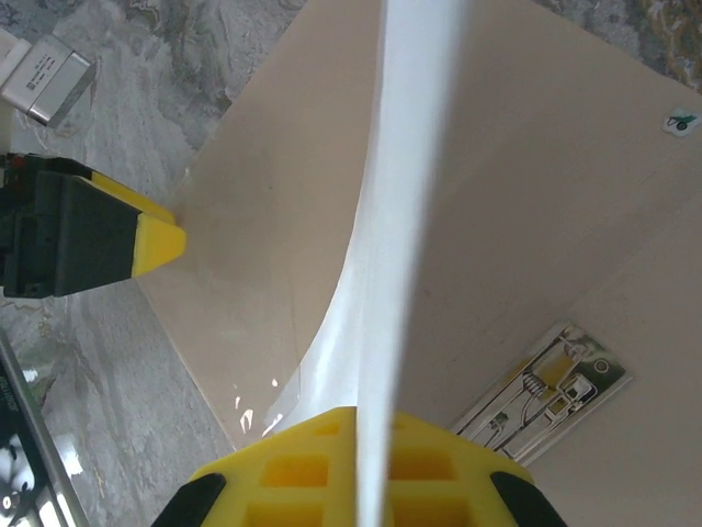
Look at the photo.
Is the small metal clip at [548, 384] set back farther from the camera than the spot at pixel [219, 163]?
No
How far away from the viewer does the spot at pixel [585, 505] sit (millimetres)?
185
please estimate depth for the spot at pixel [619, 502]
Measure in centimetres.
17.9
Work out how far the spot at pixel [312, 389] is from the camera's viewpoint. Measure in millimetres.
256
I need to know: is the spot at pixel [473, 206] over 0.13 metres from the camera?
Yes
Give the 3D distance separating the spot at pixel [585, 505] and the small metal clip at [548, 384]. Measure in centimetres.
5.2
